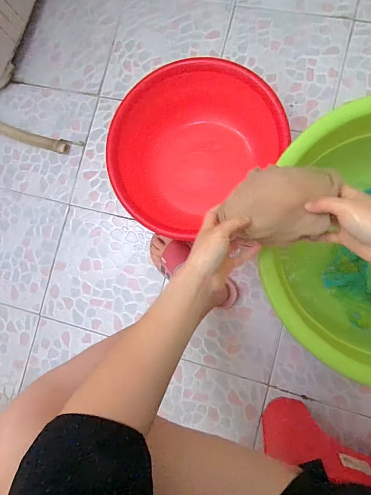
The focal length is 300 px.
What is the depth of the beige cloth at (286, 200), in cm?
42.8
